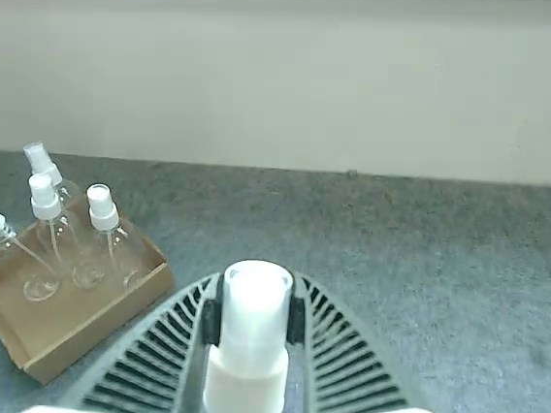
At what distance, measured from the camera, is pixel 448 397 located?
38.2cm

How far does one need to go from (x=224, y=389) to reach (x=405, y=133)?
43.0 cm

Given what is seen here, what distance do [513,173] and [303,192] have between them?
0.820 ft

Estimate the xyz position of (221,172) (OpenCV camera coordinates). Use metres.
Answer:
(-0.073, -0.047, 0.589)

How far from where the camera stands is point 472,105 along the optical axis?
46.2cm

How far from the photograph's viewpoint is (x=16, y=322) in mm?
451

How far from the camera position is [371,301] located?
0.448m

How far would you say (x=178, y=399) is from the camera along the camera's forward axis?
0.267ft

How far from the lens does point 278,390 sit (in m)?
0.131

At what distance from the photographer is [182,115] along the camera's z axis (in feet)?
1.752

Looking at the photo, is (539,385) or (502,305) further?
(502,305)

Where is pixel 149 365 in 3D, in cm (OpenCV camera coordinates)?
(-2.6, 3.2, 8.9)

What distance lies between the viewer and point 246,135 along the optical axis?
1.774 feet

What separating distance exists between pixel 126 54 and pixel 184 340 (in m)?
0.457

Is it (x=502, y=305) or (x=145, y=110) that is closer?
(x=502, y=305)

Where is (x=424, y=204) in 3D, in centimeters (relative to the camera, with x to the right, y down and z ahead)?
(18.1, -0.3, 53.2)

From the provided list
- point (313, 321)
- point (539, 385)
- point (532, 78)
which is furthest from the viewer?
point (532, 78)

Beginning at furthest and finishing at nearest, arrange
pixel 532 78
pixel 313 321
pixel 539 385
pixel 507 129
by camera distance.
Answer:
pixel 507 129 > pixel 532 78 > pixel 539 385 > pixel 313 321

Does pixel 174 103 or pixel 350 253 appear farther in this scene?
pixel 174 103

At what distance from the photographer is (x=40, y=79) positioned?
52.7 cm

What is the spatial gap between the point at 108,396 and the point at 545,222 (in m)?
0.545

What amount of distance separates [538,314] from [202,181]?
40.8 centimetres

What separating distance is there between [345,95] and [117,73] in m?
0.261
